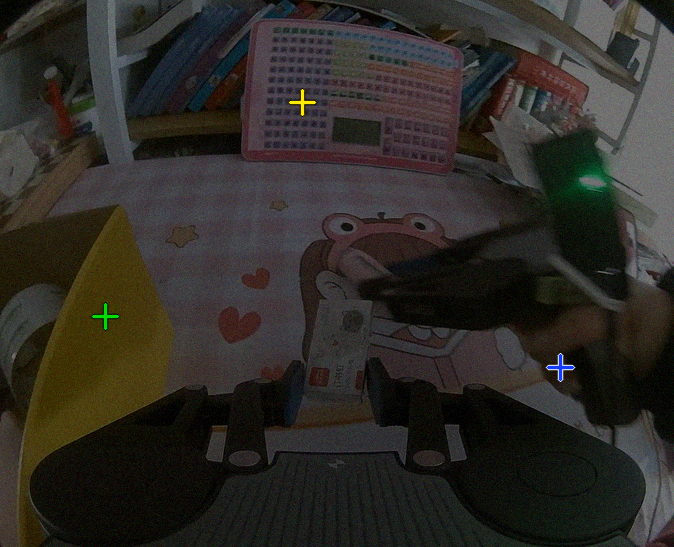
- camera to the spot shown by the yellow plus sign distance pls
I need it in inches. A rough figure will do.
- 15 in.
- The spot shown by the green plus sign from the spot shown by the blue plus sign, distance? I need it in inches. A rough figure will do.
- 9 in.
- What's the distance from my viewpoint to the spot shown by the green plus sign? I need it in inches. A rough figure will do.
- 5 in.
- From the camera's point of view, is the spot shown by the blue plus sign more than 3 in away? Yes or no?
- Yes.
